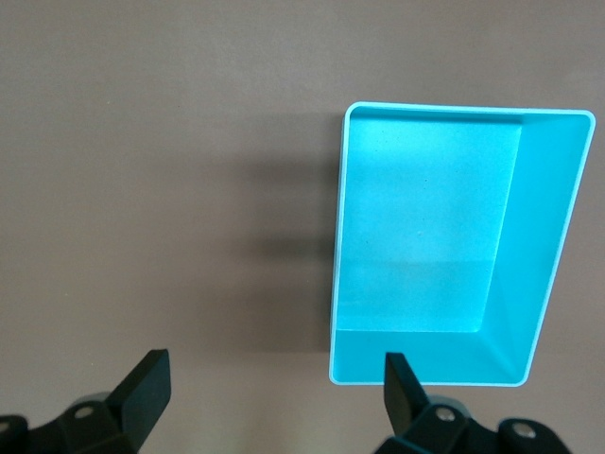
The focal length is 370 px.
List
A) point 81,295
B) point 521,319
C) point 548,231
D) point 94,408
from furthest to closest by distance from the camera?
point 81,295
point 521,319
point 548,231
point 94,408

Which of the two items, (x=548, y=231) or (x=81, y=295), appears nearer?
(x=548, y=231)

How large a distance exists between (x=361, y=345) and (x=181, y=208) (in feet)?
0.98

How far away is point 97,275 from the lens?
49.2cm

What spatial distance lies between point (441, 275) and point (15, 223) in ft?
1.86

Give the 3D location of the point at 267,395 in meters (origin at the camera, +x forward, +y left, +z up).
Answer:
(0.556, 0.056, -0.255)

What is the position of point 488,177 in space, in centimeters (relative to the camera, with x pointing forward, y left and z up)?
(46.2, -23.3, 6.5)

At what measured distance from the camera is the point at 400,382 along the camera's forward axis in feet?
0.40

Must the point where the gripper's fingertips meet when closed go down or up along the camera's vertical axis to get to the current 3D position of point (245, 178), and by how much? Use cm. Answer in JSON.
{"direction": "up", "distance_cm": 12.2}

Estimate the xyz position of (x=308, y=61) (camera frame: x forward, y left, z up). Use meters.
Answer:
(0.418, -0.004, 0.192)

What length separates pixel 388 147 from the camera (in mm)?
450

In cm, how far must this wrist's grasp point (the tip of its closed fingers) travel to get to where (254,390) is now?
43.5

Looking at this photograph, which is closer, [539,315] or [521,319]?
[539,315]

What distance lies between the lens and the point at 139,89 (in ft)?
1.39

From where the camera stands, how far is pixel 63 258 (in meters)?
0.48

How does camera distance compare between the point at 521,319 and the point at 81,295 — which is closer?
the point at 521,319

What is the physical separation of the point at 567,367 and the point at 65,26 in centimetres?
80.8

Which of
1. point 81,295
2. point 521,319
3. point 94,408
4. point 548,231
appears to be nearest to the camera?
point 94,408

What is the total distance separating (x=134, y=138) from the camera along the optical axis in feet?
1.44

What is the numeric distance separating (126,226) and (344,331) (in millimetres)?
330

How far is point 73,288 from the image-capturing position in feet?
1.63

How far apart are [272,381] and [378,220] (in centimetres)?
28.9

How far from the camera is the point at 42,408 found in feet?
1.83

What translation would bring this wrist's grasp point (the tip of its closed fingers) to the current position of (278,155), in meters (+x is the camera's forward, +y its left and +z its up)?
(0.286, 0.022, 0.149)

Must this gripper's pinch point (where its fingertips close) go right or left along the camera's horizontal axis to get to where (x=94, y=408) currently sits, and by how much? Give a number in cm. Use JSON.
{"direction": "left", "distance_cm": 5.2}

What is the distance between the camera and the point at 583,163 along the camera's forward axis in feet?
1.19

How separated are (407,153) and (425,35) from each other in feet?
0.44
